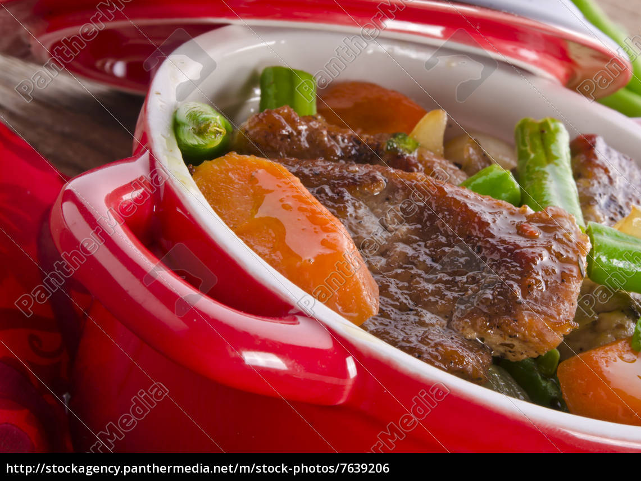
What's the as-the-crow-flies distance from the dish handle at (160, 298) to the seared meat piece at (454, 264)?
54 millimeters
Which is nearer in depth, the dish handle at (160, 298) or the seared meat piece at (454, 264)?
the dish handle
